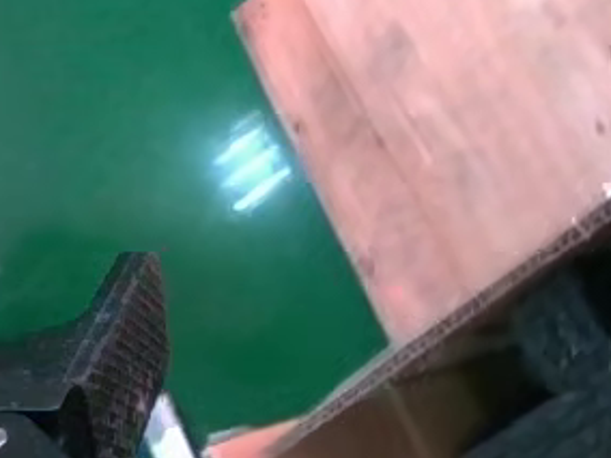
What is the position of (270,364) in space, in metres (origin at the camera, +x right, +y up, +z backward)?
(-0.030, -0.123, -0.860)

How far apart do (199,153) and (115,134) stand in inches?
3.77

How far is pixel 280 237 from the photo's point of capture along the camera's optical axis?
0.851 m

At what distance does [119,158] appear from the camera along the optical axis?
92.3cm

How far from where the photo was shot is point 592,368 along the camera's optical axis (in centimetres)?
41.0

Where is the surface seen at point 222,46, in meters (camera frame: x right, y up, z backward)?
(-0.074, 0.168, -0.871)

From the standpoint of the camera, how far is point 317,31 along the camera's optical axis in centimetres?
52.4

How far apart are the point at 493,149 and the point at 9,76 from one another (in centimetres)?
65.3

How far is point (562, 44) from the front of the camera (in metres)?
0.450

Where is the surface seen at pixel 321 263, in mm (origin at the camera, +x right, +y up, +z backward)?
(16, -30, -826)

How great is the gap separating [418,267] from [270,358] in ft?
1.268

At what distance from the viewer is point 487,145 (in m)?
0.472

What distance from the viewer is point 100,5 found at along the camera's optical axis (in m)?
0.932

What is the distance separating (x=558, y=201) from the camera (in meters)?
0.456

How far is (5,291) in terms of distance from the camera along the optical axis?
3.271ft

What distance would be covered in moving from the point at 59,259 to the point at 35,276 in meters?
0.036
